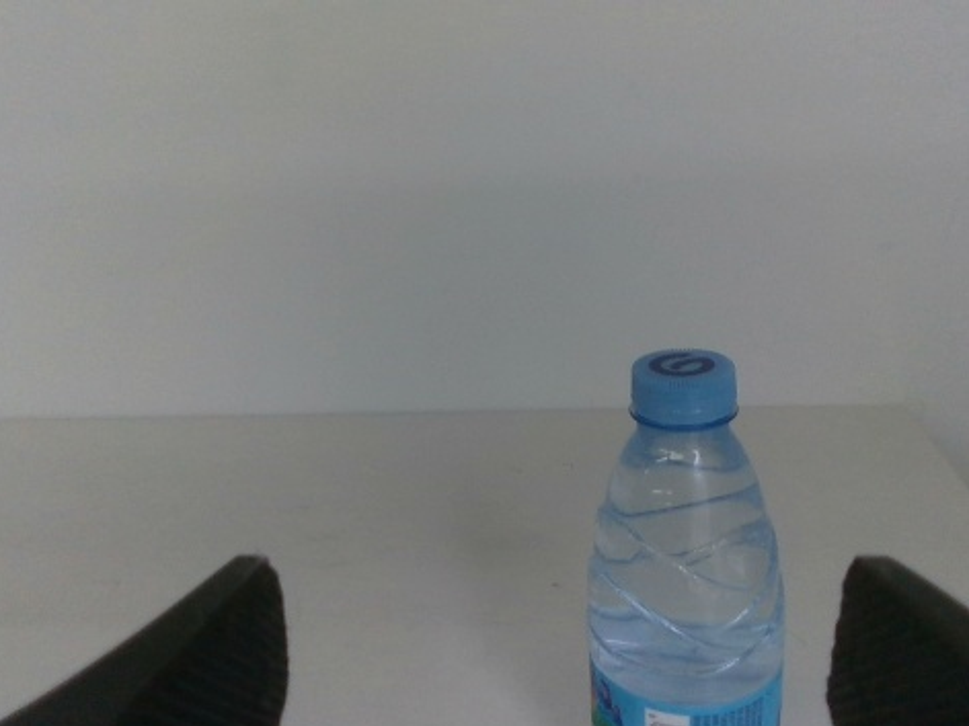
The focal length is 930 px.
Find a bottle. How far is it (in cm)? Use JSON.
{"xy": [684, 614], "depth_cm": 28.0}
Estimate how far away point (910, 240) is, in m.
0.61
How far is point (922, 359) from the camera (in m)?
0.64
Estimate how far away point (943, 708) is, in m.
0.09
